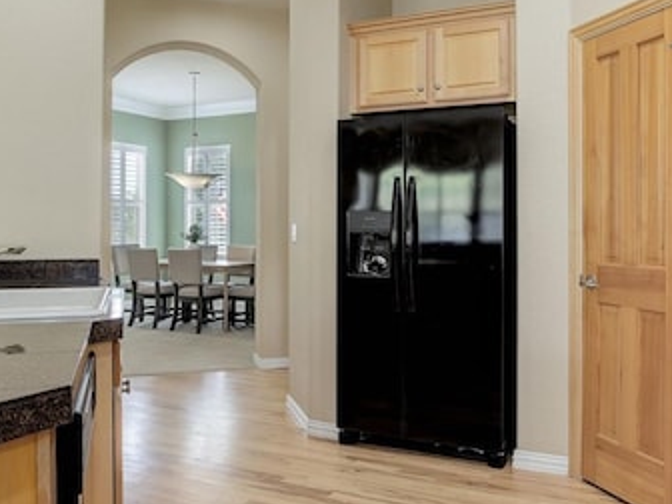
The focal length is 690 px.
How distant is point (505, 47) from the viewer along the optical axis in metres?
3.41

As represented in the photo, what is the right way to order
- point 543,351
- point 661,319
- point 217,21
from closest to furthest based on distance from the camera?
point 661,319
point 543,351
point 217,21

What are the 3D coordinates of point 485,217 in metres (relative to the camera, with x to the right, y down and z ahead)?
(0.71, -0.16, 3.26)

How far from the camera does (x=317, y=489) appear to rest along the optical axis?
3.00 m

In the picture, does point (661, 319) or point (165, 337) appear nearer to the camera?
point (661, 319)

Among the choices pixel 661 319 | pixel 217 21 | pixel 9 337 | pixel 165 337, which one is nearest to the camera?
pixel 9 337

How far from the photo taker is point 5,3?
332cm

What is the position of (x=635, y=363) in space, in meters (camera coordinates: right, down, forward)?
(1.22, 0.45, 2.74)

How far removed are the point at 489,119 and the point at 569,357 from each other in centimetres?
116

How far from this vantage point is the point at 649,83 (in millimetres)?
2688

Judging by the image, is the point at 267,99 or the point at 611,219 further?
the point at 267,99

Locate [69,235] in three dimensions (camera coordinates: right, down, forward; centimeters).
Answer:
(-131, -8, 342)

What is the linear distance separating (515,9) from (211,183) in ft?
22.7

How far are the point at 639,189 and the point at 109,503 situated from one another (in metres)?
2.24

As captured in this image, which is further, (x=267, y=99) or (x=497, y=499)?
(x=267, y=99)

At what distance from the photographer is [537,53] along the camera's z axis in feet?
10.6

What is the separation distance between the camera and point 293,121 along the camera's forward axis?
424 centimetres

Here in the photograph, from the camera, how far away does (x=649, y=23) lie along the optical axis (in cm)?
267

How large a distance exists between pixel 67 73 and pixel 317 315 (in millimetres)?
1786

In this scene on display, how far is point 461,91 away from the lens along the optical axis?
3.53 metres

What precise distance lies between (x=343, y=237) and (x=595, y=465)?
1662 mm

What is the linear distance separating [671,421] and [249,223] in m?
7.85

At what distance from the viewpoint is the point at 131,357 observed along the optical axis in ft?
20.0
